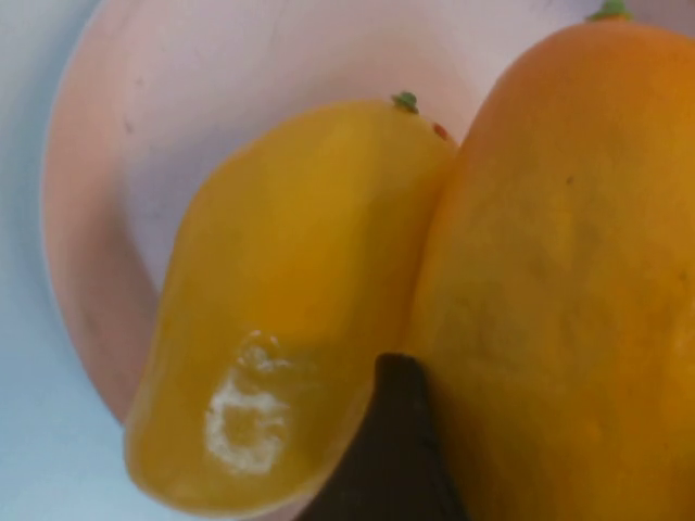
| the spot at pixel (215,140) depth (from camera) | 7.5 inches |
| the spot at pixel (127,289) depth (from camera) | 8.0 inches |
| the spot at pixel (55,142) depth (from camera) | 7.2 inches |
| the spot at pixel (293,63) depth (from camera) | 7.2 inches |
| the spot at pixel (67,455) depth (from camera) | 9.1 inches |
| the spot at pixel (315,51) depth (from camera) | 7.1 inches |
